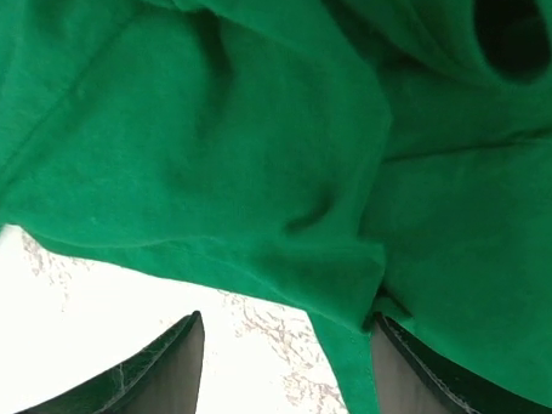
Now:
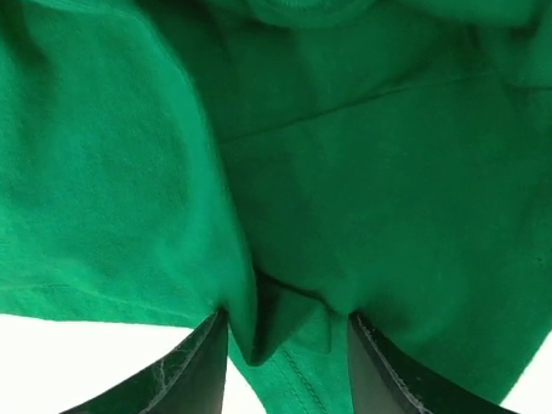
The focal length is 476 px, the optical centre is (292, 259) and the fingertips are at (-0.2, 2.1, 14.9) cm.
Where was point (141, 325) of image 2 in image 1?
[237, 295]
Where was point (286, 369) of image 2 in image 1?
[365, 352]
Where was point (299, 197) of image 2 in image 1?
[418, 216]
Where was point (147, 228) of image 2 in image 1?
[281, 224]
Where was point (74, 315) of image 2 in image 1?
[176, 275]
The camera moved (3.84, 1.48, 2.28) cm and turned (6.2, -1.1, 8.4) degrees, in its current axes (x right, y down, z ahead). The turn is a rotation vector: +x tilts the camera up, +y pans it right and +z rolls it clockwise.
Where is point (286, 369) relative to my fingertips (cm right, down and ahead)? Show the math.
Match in image 1: (365, 352)
Lens distortion: small
Corrected for the turn = (365, 352) rotated by (-6.2, 1.1, -8.4) degrees = (393, 394)
Disparity in x = 393 − 286 = 107 px
Pixels from centre = 393 − 292 = 101 px
Depth = (focal length × move right − pixels from centre × move ahead) / disparity = (476 × 3.84 − 101 × 2.28) / 107 = (1827.84 − 230.28) / 107 = 1597.56 / 107 = 14.9 cm
Right of the camera = (x − centre x) × depth / focal length = (286 − 292) × 14.9 / 476 = -0.2 cm
Down from the camera = (y − centre y) × depth / focal length = (369 − 259) × 14.9 / 476 = 3.4 cm
Offset = (right, down, depth) − fingertips = (-0.2, 3.4, 14.9) − (-0.2, 2.1, 14.9) = (0.0, 1.3, 0.0) cm
Between the fingers? yes
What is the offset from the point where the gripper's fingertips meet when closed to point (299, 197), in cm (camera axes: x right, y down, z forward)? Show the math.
Match in image 1: (418, 216)
Lens distortion: small
Corrected for the turn = (418, 216) rotated by (-6.2, 1.1, -8.4) degrees = (423, 249)
Disparity in x = 423 − 299 = 124 px
Pixels from centre = 423 − 292 = 131 px
Depth = (focal length × move right − pixels from centre × move ahead) / disparity = (476 × 3.84 − 131 × 2.28) / 124 = (1827.84 − 298.68) / 124 = 1529.16 / 124 = 12.3 cm
Right of the camera = (x − centre x) × depth / focal length = (299 − 292) × 12.3 / 476 = 0.2 cm
Down from the camera = (y − centre y) × depth / focal length = (197 − 259) × 12.3 / 476 = -1.6 cm
Offset = (right, down, depth) − fingertips = (0.2, -1.6, 12.3) − (-0.2, 2.1, 14.9) = (0.4, -3.7, -2.6) cm
Between the fingers? no
